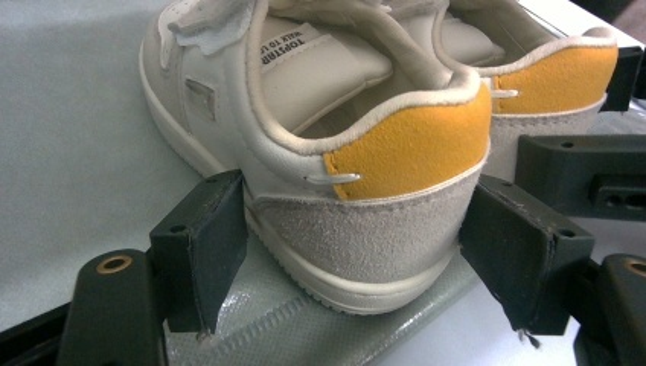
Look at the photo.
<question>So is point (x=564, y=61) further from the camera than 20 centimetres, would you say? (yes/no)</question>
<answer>No.</answer>
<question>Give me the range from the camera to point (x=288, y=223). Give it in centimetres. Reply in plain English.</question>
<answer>The distance between the lens and point (x=288, y=223) is 8.2 centimetres.</answer>
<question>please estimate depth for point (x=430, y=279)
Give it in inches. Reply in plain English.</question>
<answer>The range from the camera to point (x=430, y=279) is 3.6 inches.</answer>
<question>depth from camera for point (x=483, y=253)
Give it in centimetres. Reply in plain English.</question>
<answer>In this image, the depth of point (x=483, y=253) is roughly 8.3 centimetres.</answer>
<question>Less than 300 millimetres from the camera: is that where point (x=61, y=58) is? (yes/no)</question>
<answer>Yes.</answer>
